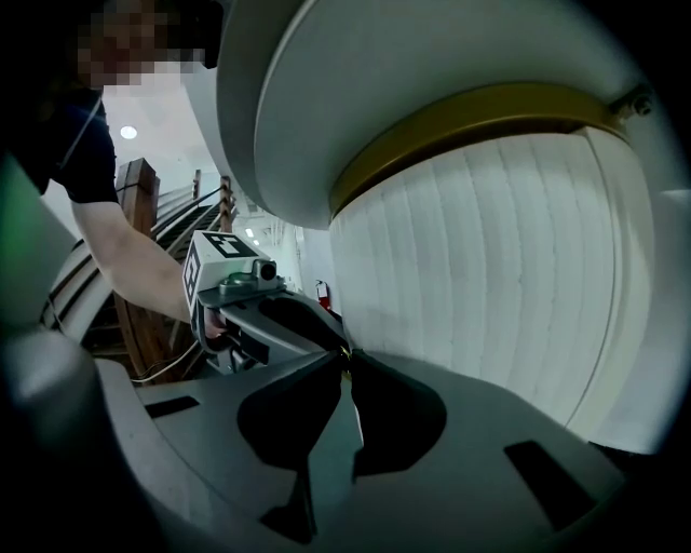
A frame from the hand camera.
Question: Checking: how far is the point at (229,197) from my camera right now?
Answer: 2.20 m

